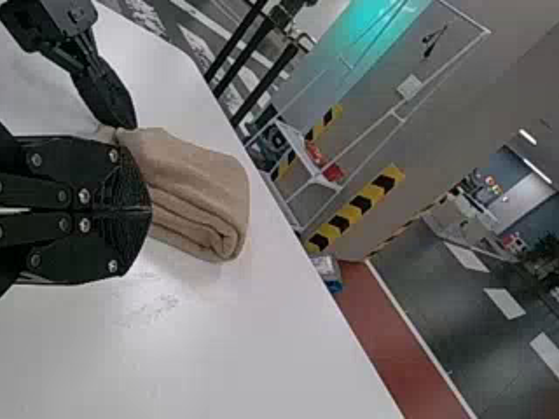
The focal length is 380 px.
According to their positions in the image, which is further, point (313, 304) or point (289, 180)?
point (289, 180)

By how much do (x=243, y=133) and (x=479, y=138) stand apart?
5.794 ft

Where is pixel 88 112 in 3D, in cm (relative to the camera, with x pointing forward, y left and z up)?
(50.3, 25.6, 13.0)

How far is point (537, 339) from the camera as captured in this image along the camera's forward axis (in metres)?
6.183

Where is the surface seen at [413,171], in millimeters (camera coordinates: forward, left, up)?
(2303, -812, 229)

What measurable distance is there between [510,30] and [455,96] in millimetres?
405

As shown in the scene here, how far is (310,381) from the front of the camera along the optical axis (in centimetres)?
41.8

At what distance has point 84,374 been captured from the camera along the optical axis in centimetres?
26.7

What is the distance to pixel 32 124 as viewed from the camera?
414 millimetres

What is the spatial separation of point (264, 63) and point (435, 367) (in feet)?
18.075

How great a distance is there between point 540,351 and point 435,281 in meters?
2.898

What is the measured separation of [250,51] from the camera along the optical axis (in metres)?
2.488

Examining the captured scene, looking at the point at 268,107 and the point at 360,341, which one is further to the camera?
the point at 268,107

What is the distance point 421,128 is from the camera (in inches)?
85.37

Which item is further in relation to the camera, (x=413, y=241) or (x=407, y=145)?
(x=413, y=241)

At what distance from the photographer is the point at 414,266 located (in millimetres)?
4210

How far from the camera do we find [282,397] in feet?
1.228

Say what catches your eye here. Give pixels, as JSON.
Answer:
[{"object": "towel", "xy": [200, 187]}]
